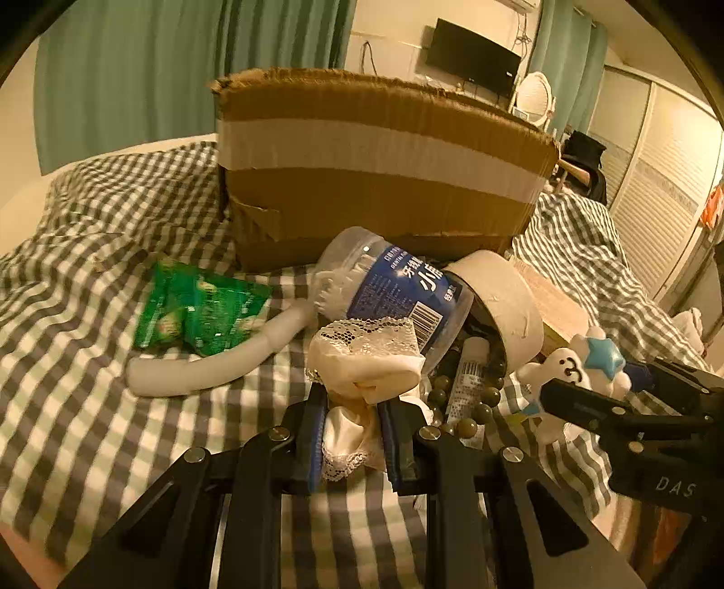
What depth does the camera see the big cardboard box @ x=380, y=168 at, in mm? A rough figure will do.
155 mm
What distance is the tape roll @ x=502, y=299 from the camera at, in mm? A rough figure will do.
130 mm
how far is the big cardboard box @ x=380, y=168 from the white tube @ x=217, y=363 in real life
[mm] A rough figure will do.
149 mm
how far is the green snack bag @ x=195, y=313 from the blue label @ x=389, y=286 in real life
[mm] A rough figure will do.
115 mm
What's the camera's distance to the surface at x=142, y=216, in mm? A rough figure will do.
232 mm
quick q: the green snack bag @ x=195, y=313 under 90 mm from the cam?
no
